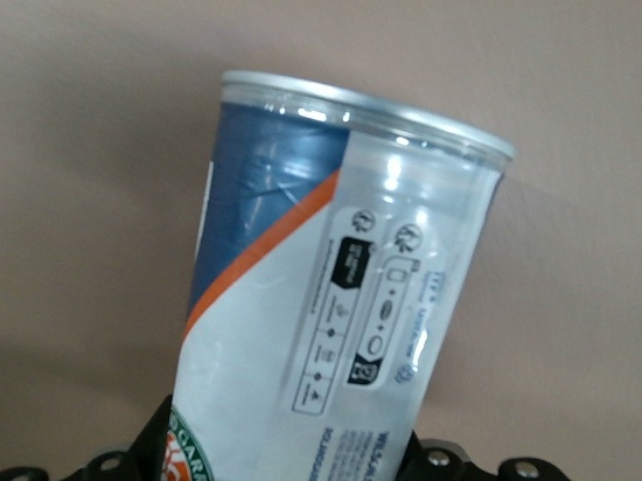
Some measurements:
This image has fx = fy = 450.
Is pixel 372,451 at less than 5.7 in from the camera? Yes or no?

Yes

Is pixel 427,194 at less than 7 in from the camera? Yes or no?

Yes

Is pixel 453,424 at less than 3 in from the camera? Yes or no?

No

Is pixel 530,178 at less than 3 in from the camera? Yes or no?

No

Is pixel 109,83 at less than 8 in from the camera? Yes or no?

Yes

